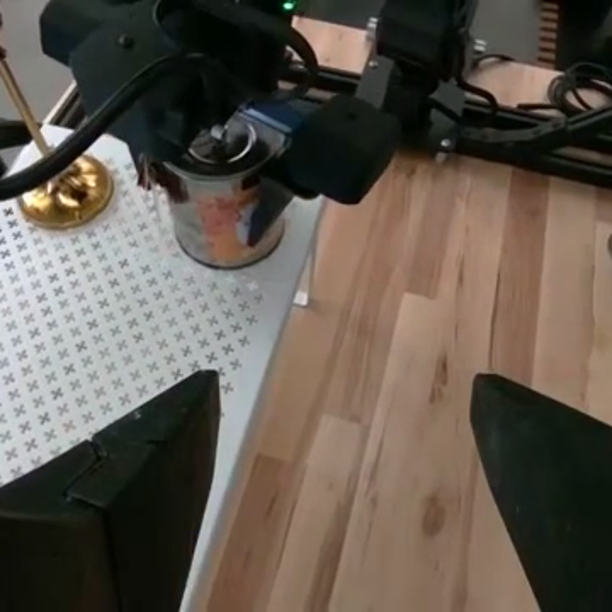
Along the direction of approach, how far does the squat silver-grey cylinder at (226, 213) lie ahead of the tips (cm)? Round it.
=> 22 cm
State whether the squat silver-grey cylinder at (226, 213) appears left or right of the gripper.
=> left
